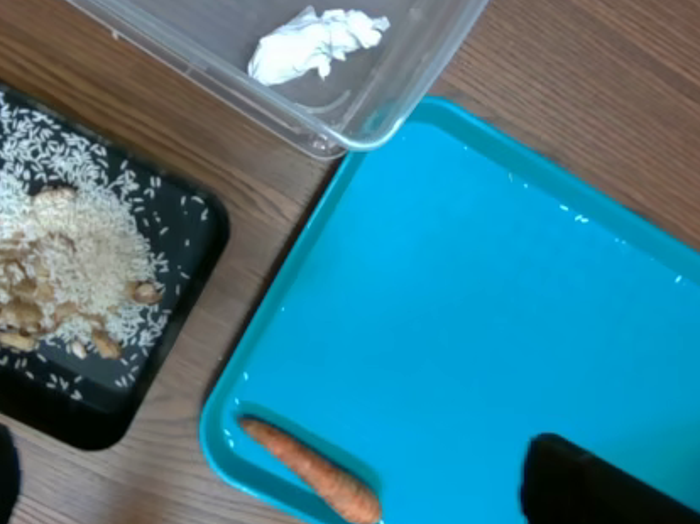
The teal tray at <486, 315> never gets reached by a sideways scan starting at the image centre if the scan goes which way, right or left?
left

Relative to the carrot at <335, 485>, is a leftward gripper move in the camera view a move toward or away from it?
away from

